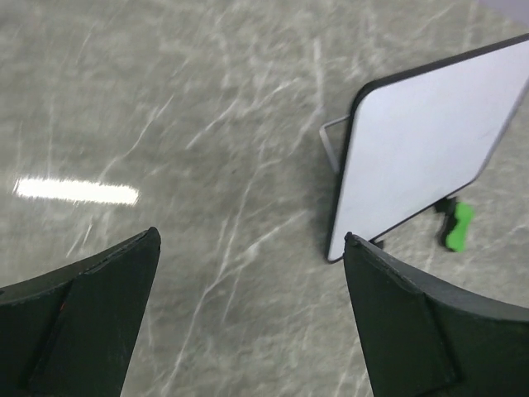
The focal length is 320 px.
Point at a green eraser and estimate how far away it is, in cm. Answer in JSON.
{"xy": [464, 214], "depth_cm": 46.7}
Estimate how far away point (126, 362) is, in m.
0.114
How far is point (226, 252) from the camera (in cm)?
34.5
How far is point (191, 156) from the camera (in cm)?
33.8
